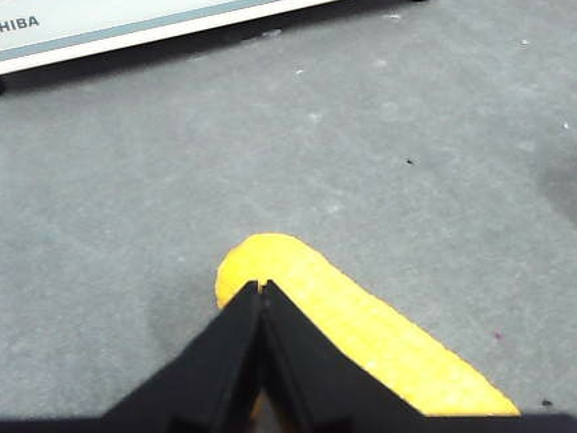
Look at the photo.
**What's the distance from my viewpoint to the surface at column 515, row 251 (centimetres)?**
The surface at column 515, row 251 sits about 27.5 cm away.

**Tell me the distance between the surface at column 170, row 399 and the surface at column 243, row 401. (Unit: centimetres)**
Straight line: 2.0 cm.

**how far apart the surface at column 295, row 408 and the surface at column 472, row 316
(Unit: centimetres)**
I get 18.2 cm.

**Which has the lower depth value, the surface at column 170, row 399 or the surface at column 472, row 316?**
The surface at column 170, row 399, I think.

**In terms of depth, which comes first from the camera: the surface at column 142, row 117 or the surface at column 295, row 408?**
The surface at column 295, row 408 is closest.

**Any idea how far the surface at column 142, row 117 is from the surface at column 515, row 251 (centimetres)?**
It comes to 22.3 cm.

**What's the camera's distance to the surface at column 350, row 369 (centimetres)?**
Estimated at 9.1 cm.

